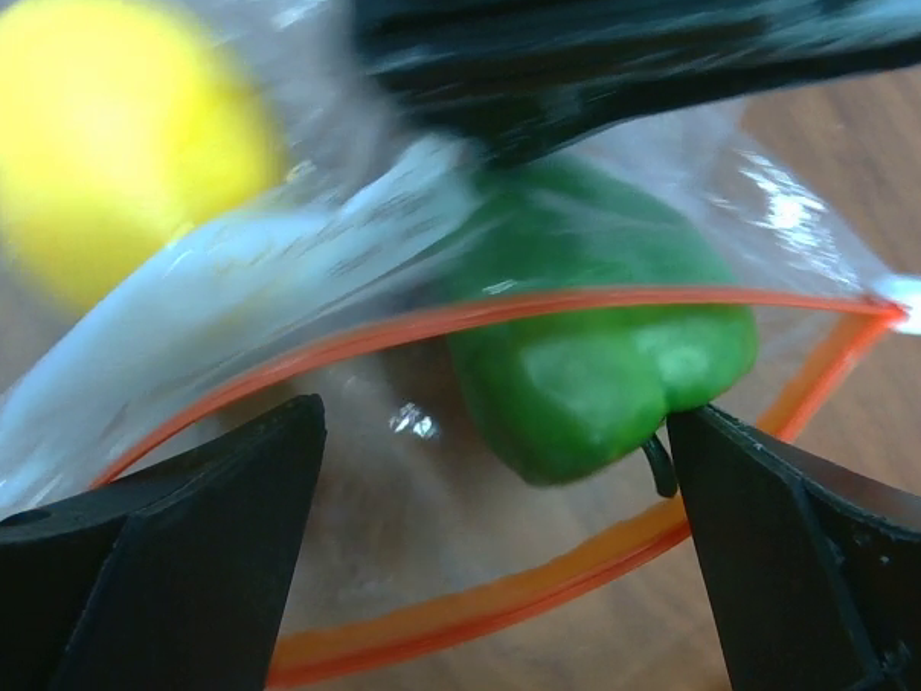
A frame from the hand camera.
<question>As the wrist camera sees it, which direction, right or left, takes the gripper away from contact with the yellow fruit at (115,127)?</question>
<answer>right</answer>
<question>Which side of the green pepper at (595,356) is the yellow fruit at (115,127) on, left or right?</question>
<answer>left</answer>
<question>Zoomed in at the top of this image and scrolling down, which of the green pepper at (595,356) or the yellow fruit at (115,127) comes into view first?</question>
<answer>the yellow fruit</answer>
